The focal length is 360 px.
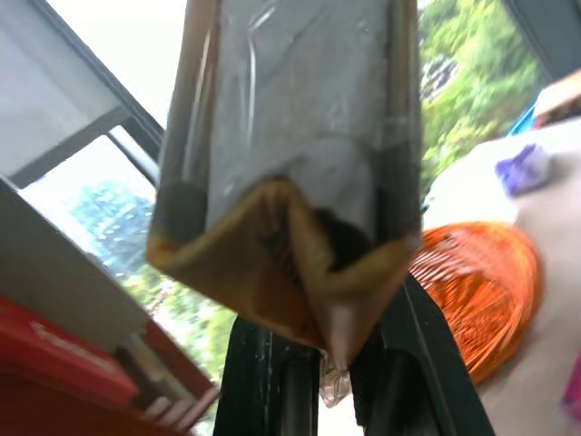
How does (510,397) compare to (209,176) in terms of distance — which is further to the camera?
(510,397)

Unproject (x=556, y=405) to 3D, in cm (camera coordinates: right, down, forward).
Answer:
(20.1, 14.2, 26.6)

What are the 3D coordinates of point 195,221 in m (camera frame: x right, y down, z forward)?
(-0.014, 0.000, 0.054)

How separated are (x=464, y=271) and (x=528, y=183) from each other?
0.532 ft

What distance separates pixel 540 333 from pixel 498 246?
98mm

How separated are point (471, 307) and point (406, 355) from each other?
363 millimetres

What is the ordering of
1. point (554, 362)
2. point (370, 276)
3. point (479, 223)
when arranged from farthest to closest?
point (479, 223), point (554, 362), point (370, 276)

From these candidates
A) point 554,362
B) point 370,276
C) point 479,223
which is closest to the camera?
point 370,276

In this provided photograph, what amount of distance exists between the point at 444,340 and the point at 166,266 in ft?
0.159

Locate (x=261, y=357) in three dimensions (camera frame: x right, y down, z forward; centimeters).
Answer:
(-0.5, 2.4, 6.1)

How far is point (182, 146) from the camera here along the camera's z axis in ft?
0.187

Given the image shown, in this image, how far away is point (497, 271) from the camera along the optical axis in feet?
1.231

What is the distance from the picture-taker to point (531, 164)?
0.465 metres

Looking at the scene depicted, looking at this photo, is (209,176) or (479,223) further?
(479,223)

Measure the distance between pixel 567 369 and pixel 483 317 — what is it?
8.0 centimetres

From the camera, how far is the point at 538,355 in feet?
0.972

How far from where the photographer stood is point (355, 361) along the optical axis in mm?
70

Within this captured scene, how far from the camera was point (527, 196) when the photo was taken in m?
0.454

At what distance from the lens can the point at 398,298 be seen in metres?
0.068

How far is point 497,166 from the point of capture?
1.622ft

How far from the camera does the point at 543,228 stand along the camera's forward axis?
396 millimetres

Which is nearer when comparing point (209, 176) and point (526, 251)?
point (209, 176)

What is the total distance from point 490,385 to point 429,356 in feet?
1.025
